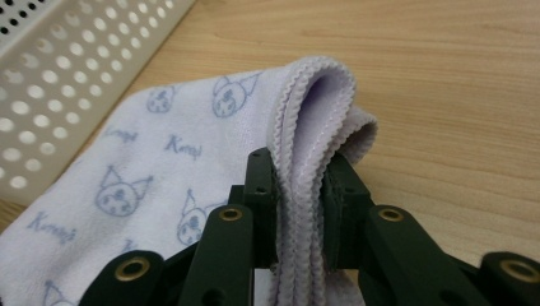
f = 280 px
1. What distance is the surface at x=229, y=171 from the camera at? Answer in centimetres.
12 cm.
2. i need the depth for the surface at x=153, y=100
Answer in centimetres.
17 cm.
3. Tell me how far into the scene the surface at x=195, y=32 sits, measured from the camera. Answer in centimetres.
27 cm.
4. how far between the surface at x=268, y=103 and the surface at x=153, y=100
Answer in centimetres.
9 cm.
5. what's the real distance the surface at x=195, y=32 to the surface at x=320, y=216
Answer in centimetres.
25 cm.
6. From the camera, how far is the surface at x=268, y=103? Answer in centimetres.
11 cm.
7. Looking at this photo, what's the depth of the surface at x=373, y=191? Answer in centimetres.
13 cm.
8. Is the surface at x=320, y=216 or the surface at x=391, y=147 the nearer one?
The surface at x=320, y=216.
